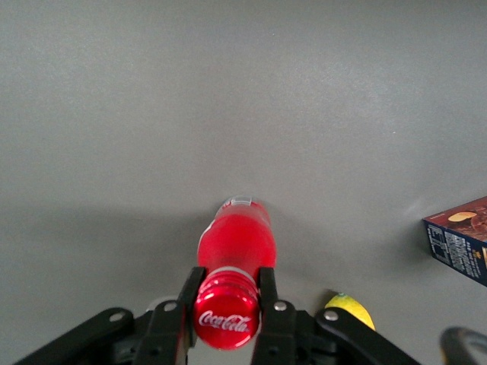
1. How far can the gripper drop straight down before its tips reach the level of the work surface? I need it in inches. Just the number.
5.7
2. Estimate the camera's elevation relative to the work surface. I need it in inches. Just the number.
11.5
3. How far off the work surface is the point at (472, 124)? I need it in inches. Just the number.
0.0
